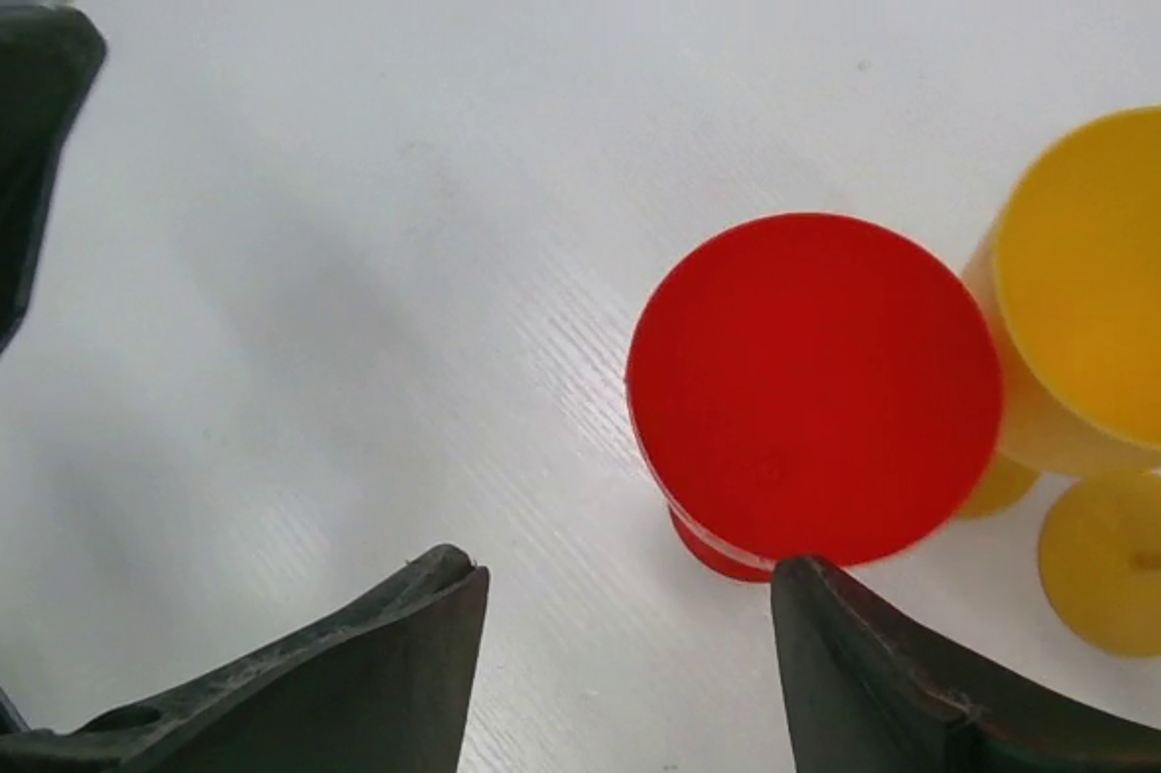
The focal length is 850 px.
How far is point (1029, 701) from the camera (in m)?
0.09
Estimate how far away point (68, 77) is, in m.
0.18
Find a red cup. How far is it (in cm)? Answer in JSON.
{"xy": [811, 379], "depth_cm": 19.4}
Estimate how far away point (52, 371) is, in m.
0.38
